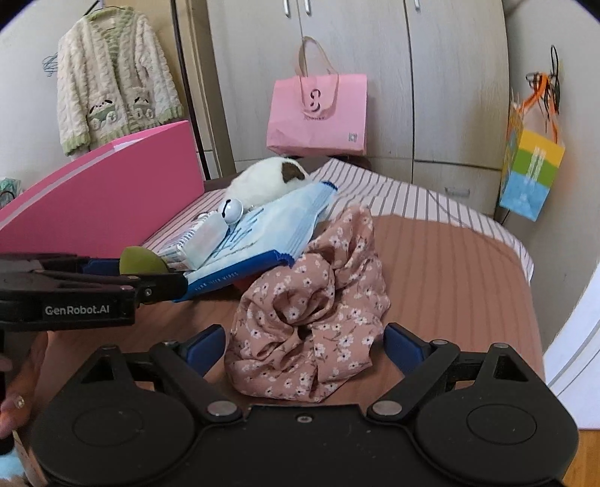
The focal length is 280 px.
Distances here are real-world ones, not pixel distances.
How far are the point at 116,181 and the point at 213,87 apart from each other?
1127mm

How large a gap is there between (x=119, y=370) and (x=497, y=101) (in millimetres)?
1067

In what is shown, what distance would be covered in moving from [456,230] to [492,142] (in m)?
0.799

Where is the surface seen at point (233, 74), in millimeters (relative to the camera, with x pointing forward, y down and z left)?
(842, -710, 262)

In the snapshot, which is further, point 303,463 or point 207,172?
point 207,172

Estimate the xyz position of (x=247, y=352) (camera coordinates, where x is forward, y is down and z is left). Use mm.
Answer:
(130, 43, 28)

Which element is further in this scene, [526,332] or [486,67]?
[486,67]

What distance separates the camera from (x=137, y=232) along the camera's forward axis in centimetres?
27.4

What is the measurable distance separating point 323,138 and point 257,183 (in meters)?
0.652

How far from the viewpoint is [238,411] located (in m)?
0.056

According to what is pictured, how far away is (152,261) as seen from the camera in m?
0.188

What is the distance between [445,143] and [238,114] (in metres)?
0.763

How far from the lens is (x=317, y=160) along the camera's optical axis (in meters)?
0.477

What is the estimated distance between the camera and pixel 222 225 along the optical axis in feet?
0.633

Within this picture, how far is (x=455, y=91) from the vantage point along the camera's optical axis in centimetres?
67.8

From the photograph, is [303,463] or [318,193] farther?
[318,193]

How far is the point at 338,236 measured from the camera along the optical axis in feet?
0.451

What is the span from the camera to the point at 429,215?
271 millimetres

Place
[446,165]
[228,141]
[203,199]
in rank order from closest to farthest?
[203,199]
[446,165]
[228,141]

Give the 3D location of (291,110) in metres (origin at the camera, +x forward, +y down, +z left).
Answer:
(0.789, -0.488, 0.038)

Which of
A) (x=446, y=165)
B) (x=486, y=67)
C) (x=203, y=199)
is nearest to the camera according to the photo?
(x=203, y=199)

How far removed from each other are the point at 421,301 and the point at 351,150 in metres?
0.680

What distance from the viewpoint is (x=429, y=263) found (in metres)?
0.211
